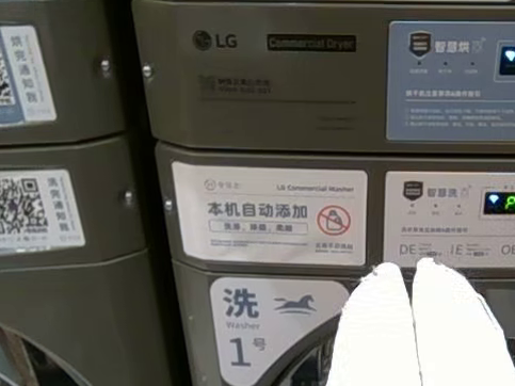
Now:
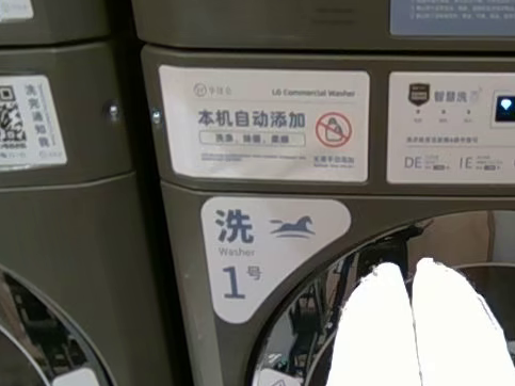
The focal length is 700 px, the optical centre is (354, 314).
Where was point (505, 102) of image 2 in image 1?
[493, 197]
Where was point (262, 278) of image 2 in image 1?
[267, 349]
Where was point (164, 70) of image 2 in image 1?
[177, 166]
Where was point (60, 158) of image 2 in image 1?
[78, 241]
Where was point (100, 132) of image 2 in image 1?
[116, 217]
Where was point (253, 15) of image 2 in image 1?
[260, 122]
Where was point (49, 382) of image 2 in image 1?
out of view
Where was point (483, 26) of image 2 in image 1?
[472, 132]
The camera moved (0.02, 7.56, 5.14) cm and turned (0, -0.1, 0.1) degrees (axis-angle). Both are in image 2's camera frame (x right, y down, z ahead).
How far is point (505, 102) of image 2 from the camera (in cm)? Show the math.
In image 1: (493, 197)
Lens distortion: small
Corrected for the turn = (493, 197) rotated by (0, 0.1, -0.1) degrees = (494, 197)
Disparity in y = 197 − 102 = 95 px
Pixels from centre = 197 − 314 = -117 px
Depth = (focal length × move down − pixels from centre × move ahead) ÷ disparity = (700 × 7.56 − (-117) × 5.14) ÷ 95 = (5292 − (-601.38)) ÷ 95 = 5893.38 ÷ 95 = 62.0 cm
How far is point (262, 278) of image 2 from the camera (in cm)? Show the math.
In image 1: (267, 349)
Lens distortion: small
Corrected for the turn = (267, 349) rotated by (0, 0.1, -0.1) degrees = (268, 349)
Disparity in y = 349 − 278 = 71 px
Pixels from centre = 349 − 314 = 35 px
Depth = (focal length × move down − pixels from centre × move ahead) ÷ disparity = (700 × 7.56 − 35 × 5.14) ÷ 71 = (5292 − 179.9) ÷ 71 = 5112.1 ÷ 71 = 72.0 cm
